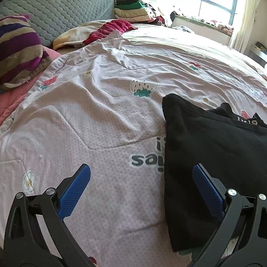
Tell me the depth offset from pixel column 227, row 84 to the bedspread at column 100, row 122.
-4.3 inches
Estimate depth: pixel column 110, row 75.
11.6 inches
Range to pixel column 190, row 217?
3.9 inches
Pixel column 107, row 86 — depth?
10.5 inches
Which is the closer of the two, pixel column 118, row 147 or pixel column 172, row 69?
pixel column 118, row 147
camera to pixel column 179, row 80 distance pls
11.5 inches
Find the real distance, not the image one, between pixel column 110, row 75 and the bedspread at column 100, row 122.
6.2 inches
